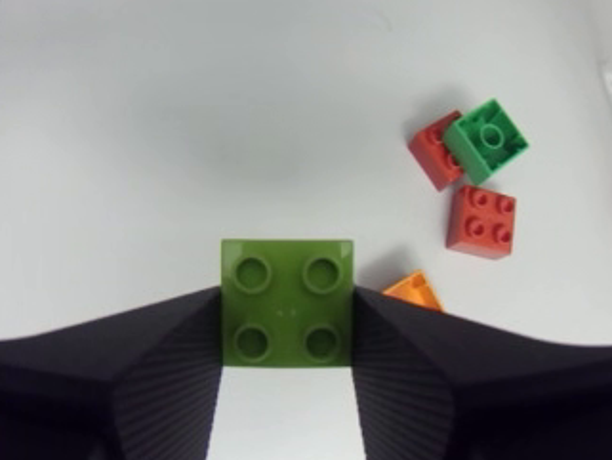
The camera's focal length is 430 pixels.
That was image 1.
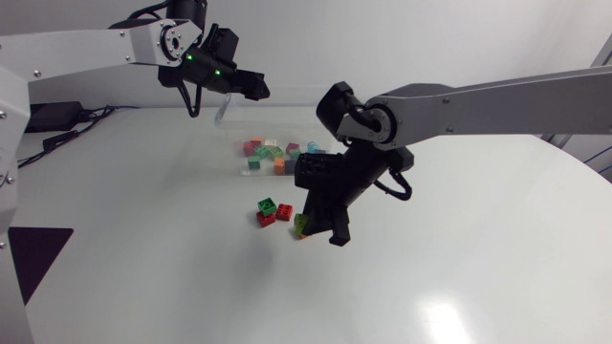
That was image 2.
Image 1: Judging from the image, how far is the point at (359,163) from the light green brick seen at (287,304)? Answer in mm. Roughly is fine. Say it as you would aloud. one hundred forty-eight millimetres
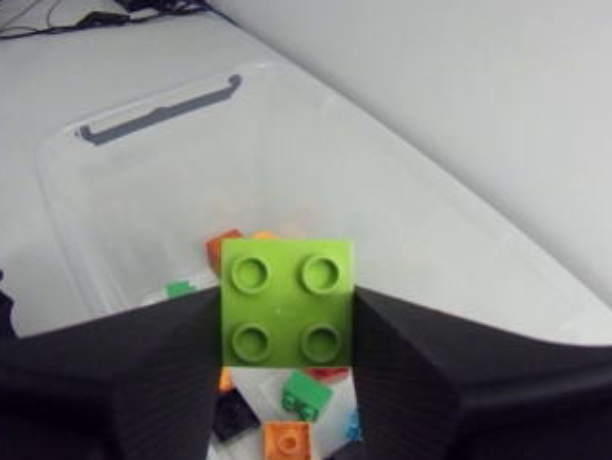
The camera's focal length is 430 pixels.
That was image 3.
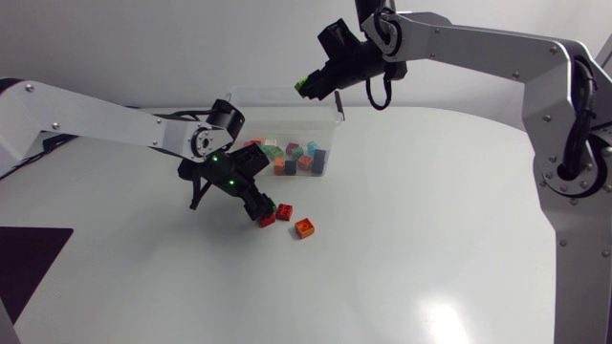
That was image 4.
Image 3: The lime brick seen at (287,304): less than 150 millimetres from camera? yes
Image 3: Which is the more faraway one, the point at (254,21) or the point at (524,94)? the point at (254,21)
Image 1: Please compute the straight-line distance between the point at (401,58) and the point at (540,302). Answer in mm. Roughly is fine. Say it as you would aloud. one hundred seventy-one millimetres
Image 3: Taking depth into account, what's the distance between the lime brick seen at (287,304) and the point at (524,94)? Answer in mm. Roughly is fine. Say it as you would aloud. four hundred eleven millimetres
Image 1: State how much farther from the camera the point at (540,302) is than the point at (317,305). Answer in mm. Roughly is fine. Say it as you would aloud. one hundred twenty-one millimetres
